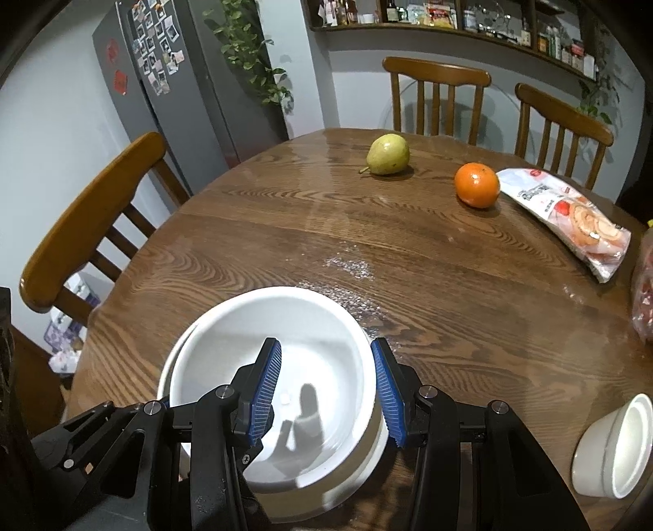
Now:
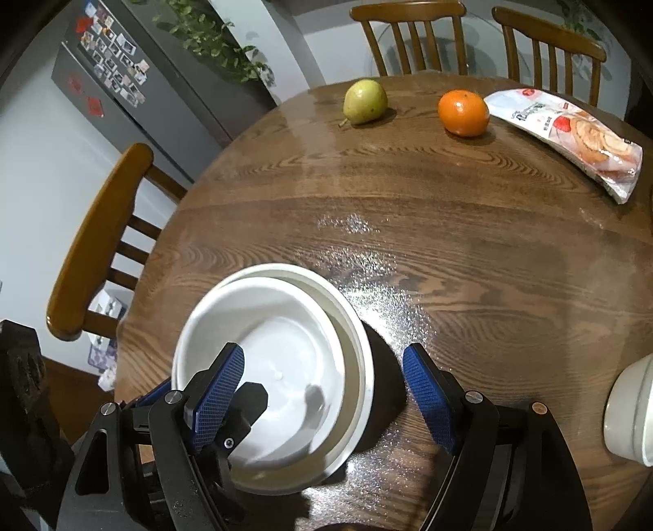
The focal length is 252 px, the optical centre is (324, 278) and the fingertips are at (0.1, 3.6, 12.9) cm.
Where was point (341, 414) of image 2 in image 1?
[352, 454]
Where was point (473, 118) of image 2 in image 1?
[485, 192]
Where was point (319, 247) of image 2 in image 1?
[326, 285]
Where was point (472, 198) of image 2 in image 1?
[473, 265]
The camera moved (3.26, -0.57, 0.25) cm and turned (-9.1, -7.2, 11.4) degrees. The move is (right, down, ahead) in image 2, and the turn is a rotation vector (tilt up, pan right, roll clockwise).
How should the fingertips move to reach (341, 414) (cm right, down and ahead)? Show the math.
Same point in image 1: (352, 454)
Lens distortion: too large to triangulate
Estimated depth ≈ 11.2 cm
Right of the camera ≈ 0.8 cm
Down from the camera ≈ 6.7 cm
From the fingertips = (right, down, depth) - fingertips = (0.8, 6.7, 11.2) - (0.1, 3.6, 12.9) = (0.7, 3.1, -1.7) cm
Would closing now pinch that exact spot? no
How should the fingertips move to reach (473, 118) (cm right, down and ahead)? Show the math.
Same point in image 1: (485, 192)
Lens distortion: too large to triangulate
Estimated depth ≈ 18.7 cm
Right of the camera ≈ 15.3 cm
Down from the camera ≈ -16.5 cm
From the fingertips = (right, down, depth) - fingertips = (15.3, -16.5, 18.7) - (0.1, 3.6, 12.9) = (15.2, -20.1, 5.8) cm
Would closing now pinch that exact spot? no
